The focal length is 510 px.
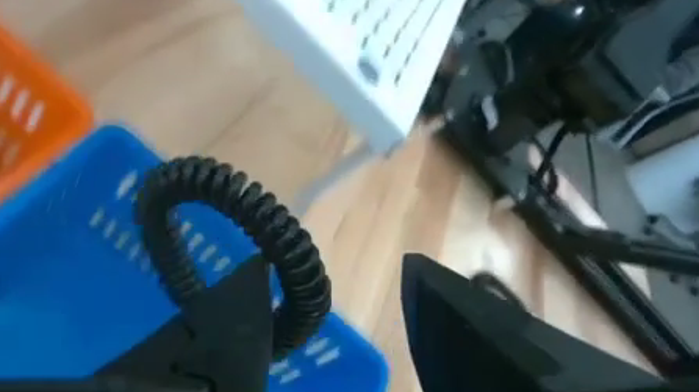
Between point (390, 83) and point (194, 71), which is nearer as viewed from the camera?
point (390, 83)

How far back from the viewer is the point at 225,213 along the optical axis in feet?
0.36

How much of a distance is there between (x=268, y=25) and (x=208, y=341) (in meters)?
0.11

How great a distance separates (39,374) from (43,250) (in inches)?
1.83

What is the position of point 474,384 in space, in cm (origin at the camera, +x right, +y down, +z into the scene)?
(1.8, 2.7, 7.6)

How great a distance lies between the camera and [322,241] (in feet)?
1.04

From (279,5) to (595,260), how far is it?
53.7cm

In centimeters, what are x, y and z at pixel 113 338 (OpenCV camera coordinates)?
(-9.7, 5.9, 20.0)

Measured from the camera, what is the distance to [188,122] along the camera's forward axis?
0.28 m

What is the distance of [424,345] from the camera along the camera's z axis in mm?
93

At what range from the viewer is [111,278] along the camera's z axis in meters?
0.21

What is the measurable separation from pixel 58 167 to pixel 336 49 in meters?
0.10

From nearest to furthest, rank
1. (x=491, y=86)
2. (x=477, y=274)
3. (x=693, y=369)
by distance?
(x=477, y=274) → (x=491, y=86) → (x=693, y=369)

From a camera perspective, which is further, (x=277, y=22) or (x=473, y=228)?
(x=473, y=228)

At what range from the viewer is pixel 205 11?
0.34 meters

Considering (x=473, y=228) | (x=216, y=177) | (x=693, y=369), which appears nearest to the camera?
(x=216, y=177)

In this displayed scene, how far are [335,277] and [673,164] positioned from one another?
15.933 ft

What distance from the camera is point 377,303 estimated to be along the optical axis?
328 mm

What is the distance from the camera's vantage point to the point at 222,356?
0.06 metres

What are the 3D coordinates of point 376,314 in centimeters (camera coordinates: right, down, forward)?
(1.6, 7.4, 32.2)

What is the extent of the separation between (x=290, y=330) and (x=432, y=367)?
0.03 metres

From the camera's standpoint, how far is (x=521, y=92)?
479 millimetres

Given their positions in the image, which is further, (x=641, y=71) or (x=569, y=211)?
(x=569, y=211)
